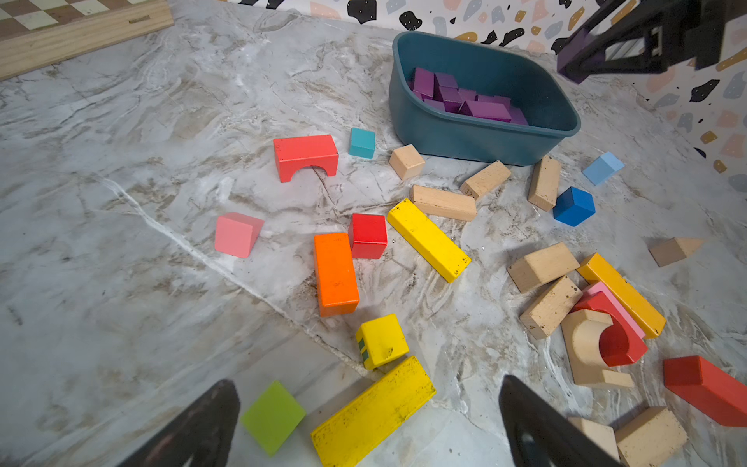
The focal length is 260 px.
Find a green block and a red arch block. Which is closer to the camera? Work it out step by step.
Green block: pixel (276, 414), depth ≈ 16.9 cm
Red arch block: pixel (304, 151), depth ≈ 24.9 cm
Depths: 16.9 < 24.9
Closer to the camera: green block
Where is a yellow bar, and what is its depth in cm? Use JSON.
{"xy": [369, 419], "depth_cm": 17.5}
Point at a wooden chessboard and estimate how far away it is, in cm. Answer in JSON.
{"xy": [92, 25], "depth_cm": 28.2}
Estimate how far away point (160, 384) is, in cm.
16.9
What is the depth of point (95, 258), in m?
0.193
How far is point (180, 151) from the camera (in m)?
0.251
